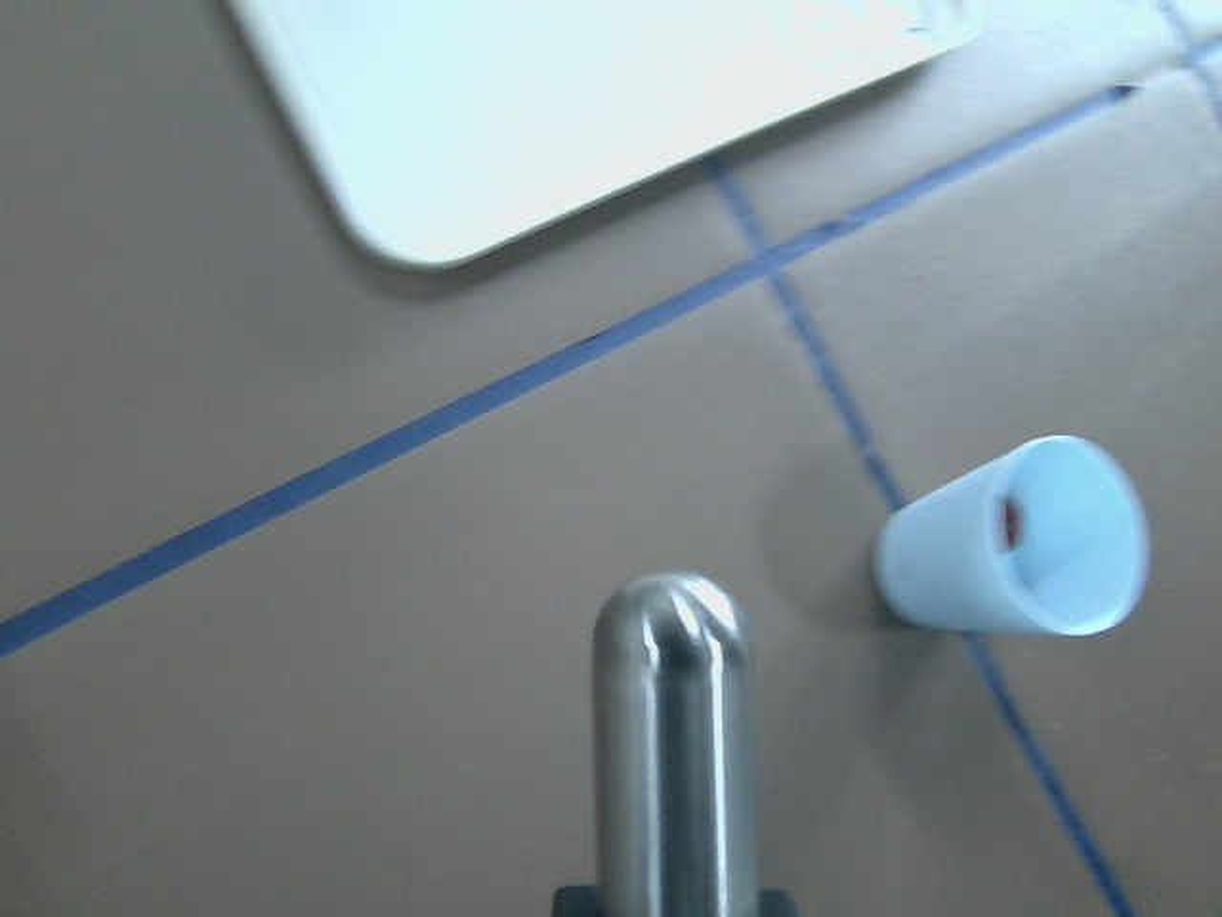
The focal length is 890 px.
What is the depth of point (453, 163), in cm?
37.7
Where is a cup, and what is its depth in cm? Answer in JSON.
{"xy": [1033, 543], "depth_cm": 39.4}
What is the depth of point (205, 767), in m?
0.292
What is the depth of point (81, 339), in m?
0.310
